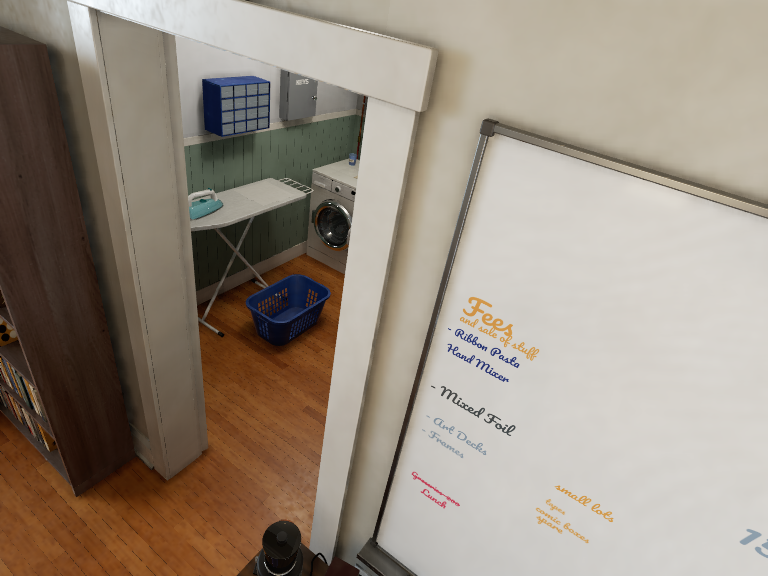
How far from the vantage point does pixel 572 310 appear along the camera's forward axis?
80.6 centimetres

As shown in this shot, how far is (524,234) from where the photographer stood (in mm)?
801

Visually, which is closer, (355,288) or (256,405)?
(355,288)

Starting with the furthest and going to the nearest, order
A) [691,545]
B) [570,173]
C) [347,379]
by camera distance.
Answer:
[347,379] > [691,545] > [570,173]

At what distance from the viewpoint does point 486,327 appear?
0.920m

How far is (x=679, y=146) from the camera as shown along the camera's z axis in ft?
2.100

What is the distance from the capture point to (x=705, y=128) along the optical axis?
0.617m

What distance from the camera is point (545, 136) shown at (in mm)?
732

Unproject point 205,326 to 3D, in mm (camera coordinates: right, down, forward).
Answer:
(-1285, 277, 3358)

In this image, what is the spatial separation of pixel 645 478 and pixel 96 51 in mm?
1667

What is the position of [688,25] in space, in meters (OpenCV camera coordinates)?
(0.382, -0.330, 0.586)

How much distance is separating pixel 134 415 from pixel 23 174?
51.40 inches

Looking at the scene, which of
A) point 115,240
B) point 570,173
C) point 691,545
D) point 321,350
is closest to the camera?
point 570,173

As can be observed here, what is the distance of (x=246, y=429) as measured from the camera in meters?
2.690

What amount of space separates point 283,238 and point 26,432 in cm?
226.0

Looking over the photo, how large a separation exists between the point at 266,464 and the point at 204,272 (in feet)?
5.184

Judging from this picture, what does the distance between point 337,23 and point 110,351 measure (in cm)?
178.4

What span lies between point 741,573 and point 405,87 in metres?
1.032

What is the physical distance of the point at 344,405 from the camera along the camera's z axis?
127.0 cm

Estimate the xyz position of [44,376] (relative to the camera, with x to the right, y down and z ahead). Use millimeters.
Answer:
(-1326, 346, 1822)

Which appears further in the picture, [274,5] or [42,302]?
[42,302]

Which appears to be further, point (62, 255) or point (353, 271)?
point (62, 255)

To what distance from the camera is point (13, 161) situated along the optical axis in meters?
1.433
